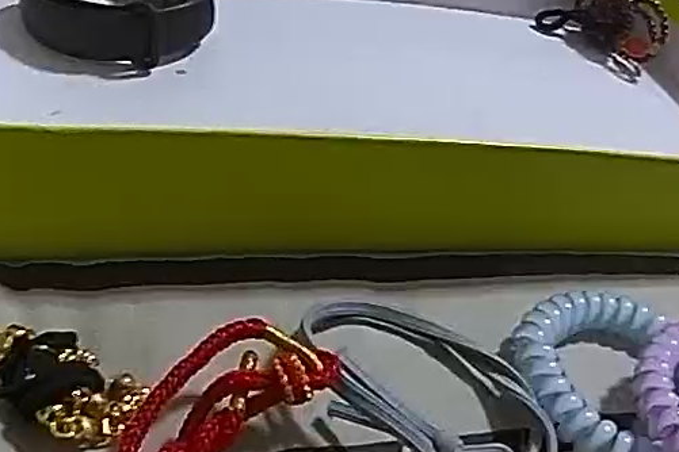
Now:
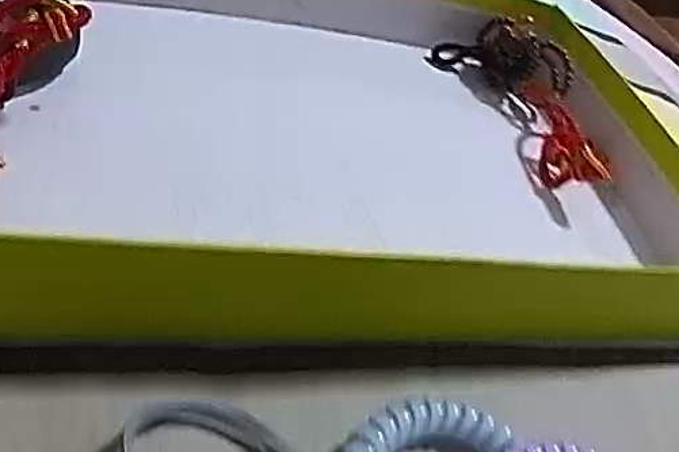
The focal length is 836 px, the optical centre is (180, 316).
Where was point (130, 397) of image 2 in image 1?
[307, 299]
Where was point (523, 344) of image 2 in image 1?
[662, 254]
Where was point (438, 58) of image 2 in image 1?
[542, 24]
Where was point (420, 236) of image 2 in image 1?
hidden
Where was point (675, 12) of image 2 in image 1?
out of view
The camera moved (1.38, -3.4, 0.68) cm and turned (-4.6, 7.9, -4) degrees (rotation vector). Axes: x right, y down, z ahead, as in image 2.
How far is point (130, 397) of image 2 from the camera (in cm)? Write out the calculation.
Match in image 1: (307, 299)
Lens distortion: small
With the camera's turn undone = (307, 299) rotated by (4.6, -7.9, 4) degrees = (194, 237)
Parallax in y = 237 - 397 = -160 px
Pixels from centre = 237 - 316 = -79 px
Depth = (focal length × move down - pixels from centre × move ahead) / parallax = (836 × (-3.4) - (-79) × 0.68) / (-160) = (-2842.4 - (-53.72)) / (-160) = -2788.68 / (-160) = 17.4 cm
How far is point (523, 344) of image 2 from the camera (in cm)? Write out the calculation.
Match in image 1: (662, 254)
Lens distortion: too large to triangulate
Depth ≈ 21.5 cm
